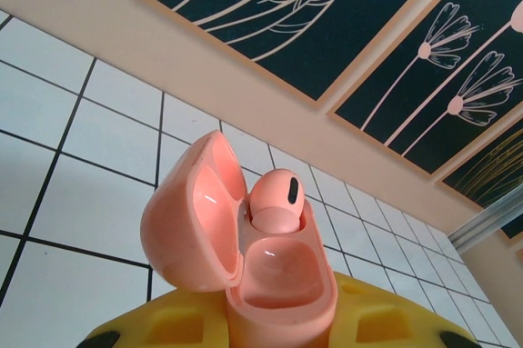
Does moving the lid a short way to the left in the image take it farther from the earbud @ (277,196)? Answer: Yes
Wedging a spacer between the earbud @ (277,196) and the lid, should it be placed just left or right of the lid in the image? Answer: Right
